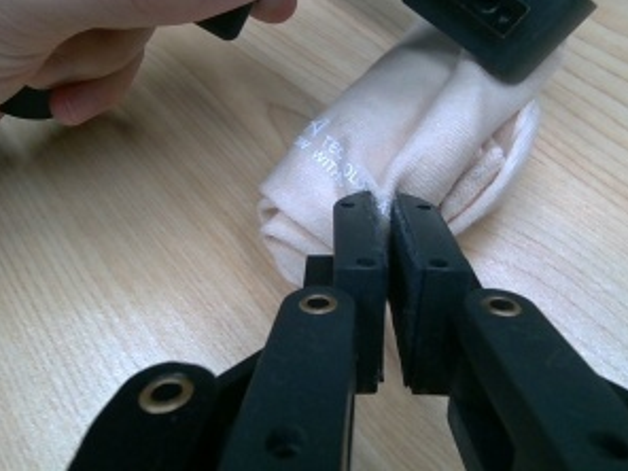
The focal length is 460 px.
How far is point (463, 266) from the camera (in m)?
0.071
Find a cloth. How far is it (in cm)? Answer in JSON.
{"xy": [427, 132], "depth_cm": 9.5}
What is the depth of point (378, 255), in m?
0.075
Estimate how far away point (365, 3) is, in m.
0.183
